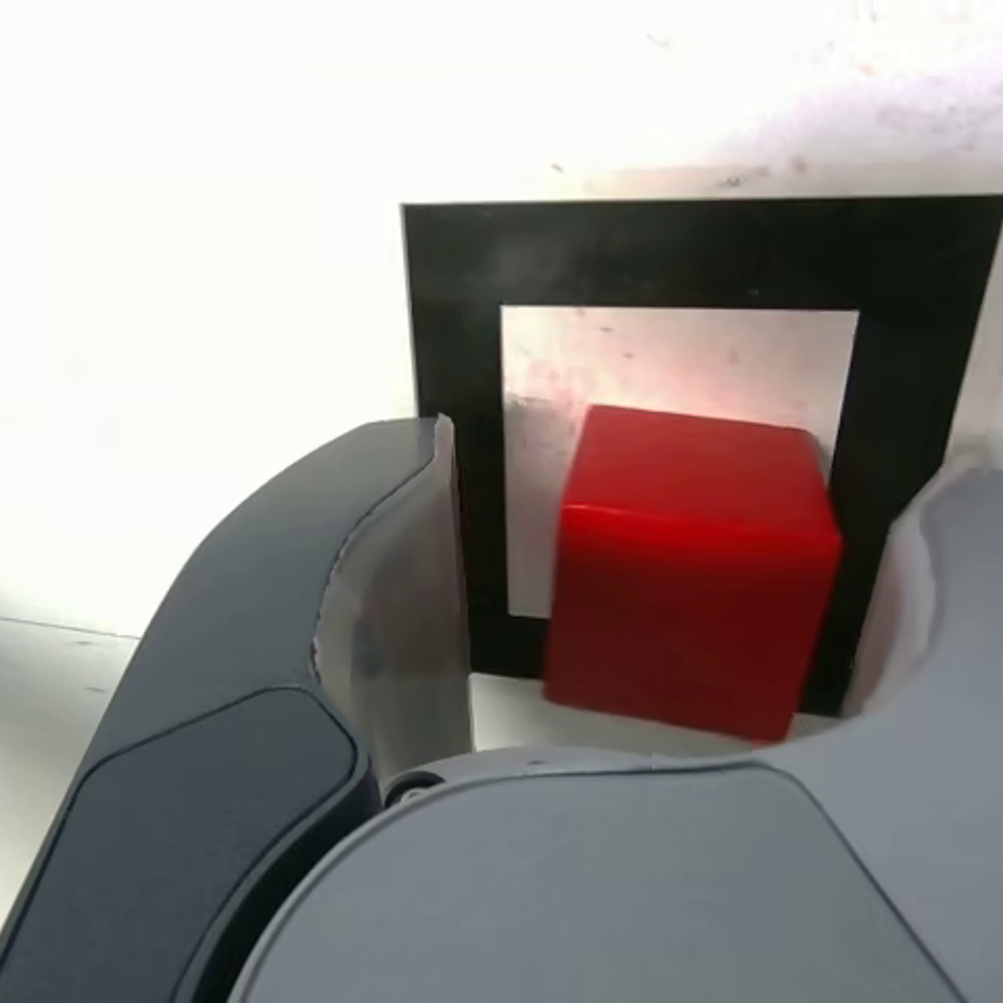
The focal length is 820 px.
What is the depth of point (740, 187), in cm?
13.3
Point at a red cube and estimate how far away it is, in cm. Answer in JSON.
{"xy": [698, 544], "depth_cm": 12.0}
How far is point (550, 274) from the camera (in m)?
0.147
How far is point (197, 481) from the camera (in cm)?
19.0
